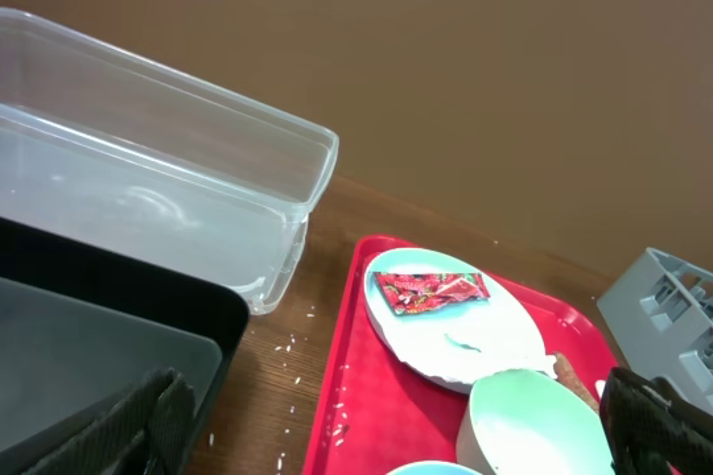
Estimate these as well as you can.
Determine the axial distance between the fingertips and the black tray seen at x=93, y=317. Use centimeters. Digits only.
15.2

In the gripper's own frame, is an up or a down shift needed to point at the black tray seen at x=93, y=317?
down

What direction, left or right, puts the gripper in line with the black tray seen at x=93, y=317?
left

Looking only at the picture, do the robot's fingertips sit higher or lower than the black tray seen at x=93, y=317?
lower

